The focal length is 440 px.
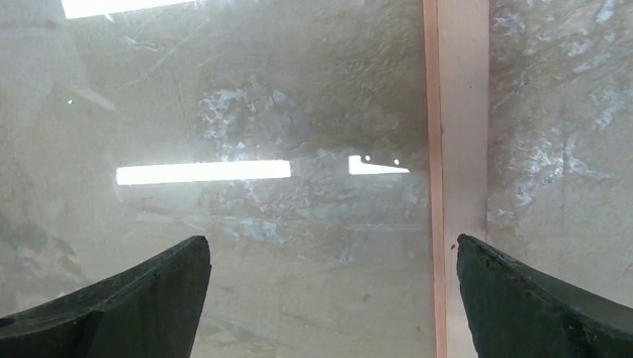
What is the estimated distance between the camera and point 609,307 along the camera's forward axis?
82 mm

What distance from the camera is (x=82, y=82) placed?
19.3cm

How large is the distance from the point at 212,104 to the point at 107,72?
0.157ft

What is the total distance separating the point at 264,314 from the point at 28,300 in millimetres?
149

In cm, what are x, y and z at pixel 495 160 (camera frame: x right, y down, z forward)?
(6.9, -0.7, 16.6)

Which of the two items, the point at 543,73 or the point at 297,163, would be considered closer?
the point at 543,73

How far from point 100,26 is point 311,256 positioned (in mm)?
132

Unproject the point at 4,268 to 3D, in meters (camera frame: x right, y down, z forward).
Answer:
(-0.179, 0.051, 0.259)

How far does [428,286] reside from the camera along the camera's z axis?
198mm

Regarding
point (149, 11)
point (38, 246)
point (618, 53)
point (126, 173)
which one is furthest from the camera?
point (38, 246)

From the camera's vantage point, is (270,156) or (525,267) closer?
(525,267)

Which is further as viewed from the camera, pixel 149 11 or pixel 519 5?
pixel 149 11

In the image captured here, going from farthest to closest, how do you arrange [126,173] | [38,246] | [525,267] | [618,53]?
[38,246], [126,173], [618,53], [525,267]

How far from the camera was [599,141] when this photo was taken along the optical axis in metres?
0.15

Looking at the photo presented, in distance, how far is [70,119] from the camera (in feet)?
0.67

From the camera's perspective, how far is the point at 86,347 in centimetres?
7.8

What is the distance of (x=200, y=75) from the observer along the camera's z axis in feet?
0.59

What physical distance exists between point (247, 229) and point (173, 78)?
74 mm

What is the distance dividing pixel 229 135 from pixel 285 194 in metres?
0.04

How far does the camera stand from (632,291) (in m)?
0.18

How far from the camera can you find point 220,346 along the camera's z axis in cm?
24.6

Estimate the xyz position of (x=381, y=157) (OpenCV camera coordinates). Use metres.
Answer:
(0.026, -0.009, 0.176)
